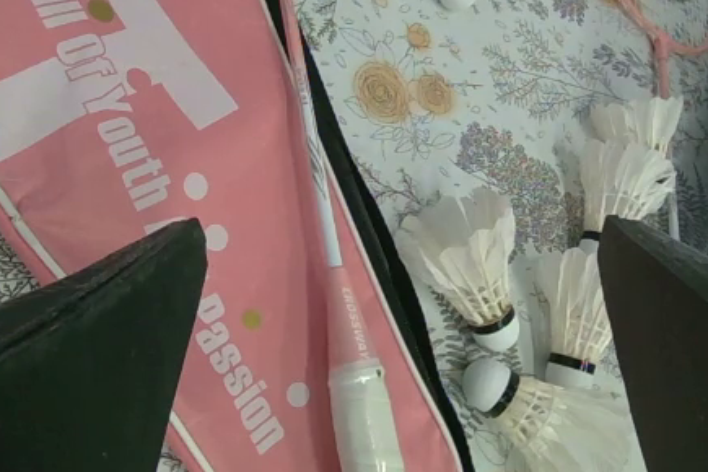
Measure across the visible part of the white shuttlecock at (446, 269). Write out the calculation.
Physical span ≈ 4.8 cm
Endpoints: (410, 271), (506, 268)
Span in the image = √((506 − 410)² + (271 − 268)²) = 96 px
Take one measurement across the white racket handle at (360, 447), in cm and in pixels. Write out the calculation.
Physical span ≈ 2.4 cm
Endpoints: (339, 451), (397, 441)
Span in the image = √((397 − 339)² + (451 − 441)²) = 59 px
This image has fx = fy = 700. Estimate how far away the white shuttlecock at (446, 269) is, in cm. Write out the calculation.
Distance = focal length × physical span ÷ span in the image = 700 × 4.8 ÷ 96 = 35.0 cm
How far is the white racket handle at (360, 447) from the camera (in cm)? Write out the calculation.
Distance = focal length × physical span ÷ span in the image = 700 × 2.4 ÷ 59 = 28.5 cm
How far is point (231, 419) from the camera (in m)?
0.280
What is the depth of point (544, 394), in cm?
36.1
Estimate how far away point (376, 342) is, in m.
0.326
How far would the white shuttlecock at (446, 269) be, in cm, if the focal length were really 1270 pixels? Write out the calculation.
Distance = focal length × physical span ÷ span in the image = 1270 × 4.8 ÷ 96 = 63.5 cm
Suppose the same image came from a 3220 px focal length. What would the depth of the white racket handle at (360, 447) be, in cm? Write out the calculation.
Distance = focal length × physical span ÷ span in the image = 3220 × 2.4 ÷ 59 = 131.0 cm
